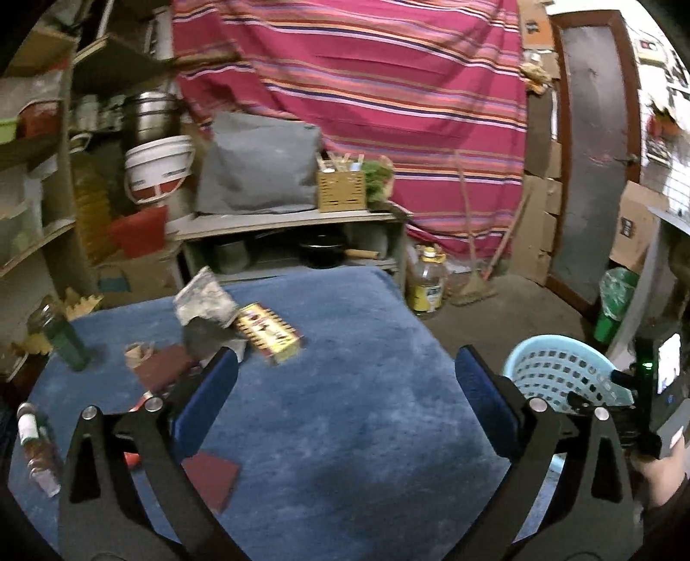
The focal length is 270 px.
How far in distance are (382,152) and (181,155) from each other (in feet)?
2.848

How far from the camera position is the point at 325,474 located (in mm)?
195

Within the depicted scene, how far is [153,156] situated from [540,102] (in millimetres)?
2074

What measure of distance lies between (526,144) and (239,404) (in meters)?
1.876

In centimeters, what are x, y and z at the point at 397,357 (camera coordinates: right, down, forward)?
(6.8, 10.7, 32.8)

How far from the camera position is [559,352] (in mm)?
325

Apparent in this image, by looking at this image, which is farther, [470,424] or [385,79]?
[385,79]

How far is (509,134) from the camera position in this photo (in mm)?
1174

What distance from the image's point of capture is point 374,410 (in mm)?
262

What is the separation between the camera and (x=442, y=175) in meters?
1.262

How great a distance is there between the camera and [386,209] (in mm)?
860

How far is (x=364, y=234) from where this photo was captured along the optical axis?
3.139ft

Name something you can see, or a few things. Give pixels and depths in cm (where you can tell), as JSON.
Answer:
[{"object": "grey cushion", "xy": [259, 164], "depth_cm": 77.5}, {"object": "low shelf", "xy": [293, 218], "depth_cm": 80.5}, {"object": "yellow-red box", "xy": [270, 332], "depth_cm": 35.7}, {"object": "dark red square", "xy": [211, 479], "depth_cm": 17.0}, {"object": "green bottle", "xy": [65, 337]}, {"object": "crumpled grey wrapper", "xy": [205, 302], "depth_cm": 38.9}]

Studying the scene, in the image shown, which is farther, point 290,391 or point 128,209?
point 128,209

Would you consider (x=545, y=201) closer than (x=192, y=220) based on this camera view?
No

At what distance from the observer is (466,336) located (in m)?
1.105

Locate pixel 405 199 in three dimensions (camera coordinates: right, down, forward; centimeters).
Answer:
(30.2, -37.6, 127.1)

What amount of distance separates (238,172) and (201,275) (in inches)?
20.43
